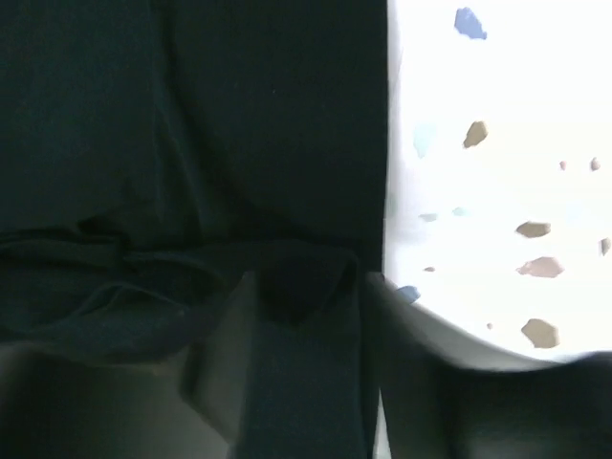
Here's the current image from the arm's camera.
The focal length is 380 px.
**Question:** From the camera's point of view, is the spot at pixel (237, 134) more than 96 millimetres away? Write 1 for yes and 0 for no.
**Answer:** 1

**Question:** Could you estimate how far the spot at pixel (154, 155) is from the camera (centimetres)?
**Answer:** Roughly 18.0 centimetres.

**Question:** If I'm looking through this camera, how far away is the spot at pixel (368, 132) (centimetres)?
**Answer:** It's roughly 16.0 centimetres from the lens.

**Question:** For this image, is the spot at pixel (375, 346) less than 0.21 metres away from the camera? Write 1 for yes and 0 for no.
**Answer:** 1

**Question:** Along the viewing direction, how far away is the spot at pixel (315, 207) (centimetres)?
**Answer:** The spot at pixel (315, 207) sits about 17.8 centimetres away.

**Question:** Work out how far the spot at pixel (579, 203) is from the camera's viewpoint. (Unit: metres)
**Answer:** About 0.162 metres from the camera.

